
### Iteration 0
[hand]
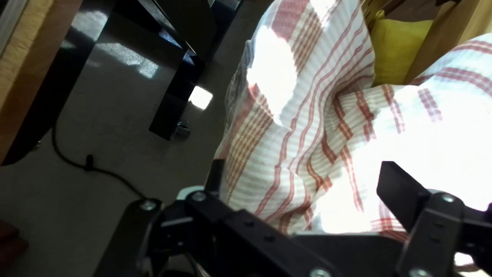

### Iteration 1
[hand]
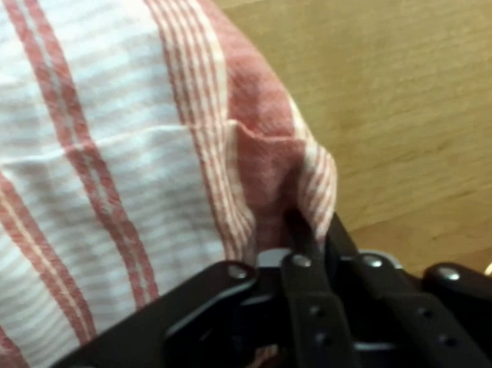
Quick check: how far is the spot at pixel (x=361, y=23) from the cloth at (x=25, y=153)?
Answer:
Roughly 6.0 in.
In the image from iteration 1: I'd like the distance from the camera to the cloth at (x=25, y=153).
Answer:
Roughly 5.5 in.
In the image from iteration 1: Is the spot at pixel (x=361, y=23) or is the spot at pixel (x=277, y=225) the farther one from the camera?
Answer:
The spot at pixel (x=361, y=23).
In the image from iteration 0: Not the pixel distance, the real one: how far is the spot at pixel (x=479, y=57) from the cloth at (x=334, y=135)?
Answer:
Roughly 5.1 in.
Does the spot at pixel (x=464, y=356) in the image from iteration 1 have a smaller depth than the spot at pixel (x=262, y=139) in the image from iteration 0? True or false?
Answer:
True.
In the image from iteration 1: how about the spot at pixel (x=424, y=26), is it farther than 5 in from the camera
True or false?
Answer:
True.
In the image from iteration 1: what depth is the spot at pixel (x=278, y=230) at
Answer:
Roughly 6.3 in.
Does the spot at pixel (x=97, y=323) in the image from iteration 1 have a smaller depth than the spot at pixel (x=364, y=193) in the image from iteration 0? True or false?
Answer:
True.
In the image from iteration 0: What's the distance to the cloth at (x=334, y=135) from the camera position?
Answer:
Roughly 11.2 in.
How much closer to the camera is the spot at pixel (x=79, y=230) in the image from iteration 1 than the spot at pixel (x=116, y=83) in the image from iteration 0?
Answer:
33.9 in.
